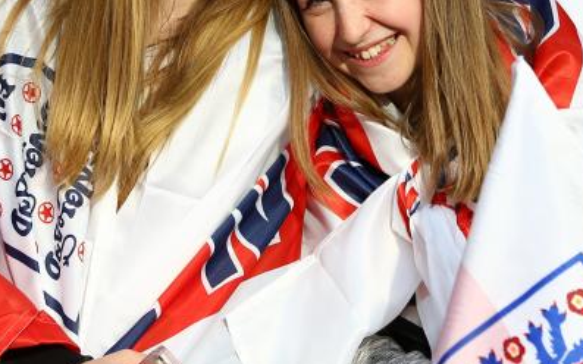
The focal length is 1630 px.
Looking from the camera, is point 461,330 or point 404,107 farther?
point 404,107

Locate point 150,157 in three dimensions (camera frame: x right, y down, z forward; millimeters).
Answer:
(-250, -43, 2889)

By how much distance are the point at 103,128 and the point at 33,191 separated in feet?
0.55

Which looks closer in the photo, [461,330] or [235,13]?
[461,330]

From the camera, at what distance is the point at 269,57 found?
9.82 feet

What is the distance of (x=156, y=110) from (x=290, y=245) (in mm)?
352

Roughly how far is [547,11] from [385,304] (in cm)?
67

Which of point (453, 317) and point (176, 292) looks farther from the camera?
point (176, 292)

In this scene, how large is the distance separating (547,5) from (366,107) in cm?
41

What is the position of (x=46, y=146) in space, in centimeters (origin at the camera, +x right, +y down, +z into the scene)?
(-43, -6, 285)

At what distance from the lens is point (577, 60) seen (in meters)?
2.92

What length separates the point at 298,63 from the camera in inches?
116

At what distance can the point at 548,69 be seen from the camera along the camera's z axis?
9.52 feet

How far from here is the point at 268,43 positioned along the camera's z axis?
301 cm

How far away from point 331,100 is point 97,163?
0.44 meters

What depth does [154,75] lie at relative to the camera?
2956 millimetres

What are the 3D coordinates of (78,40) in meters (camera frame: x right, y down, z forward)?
(-0.38, -0.25, 2.90)

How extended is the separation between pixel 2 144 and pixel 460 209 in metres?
0.81

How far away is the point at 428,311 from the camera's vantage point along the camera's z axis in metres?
2.72

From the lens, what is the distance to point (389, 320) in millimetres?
2798

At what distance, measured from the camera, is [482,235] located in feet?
7.67
